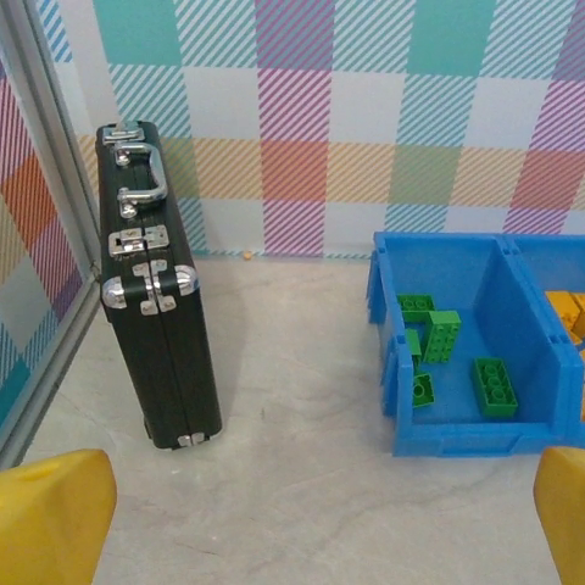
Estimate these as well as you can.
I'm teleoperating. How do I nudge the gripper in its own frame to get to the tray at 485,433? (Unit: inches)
right: 5.9in, then down: 9.0in, then forward: 10.3in
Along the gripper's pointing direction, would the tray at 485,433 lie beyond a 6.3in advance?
yes
